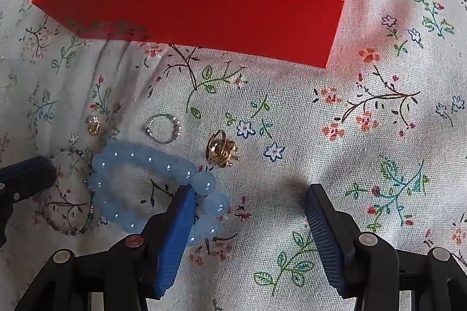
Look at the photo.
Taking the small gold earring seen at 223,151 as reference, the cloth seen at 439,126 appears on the right side in the photo.
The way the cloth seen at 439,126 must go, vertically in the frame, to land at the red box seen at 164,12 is up.
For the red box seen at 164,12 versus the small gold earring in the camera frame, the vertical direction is up.
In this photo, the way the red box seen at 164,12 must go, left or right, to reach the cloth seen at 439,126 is right.
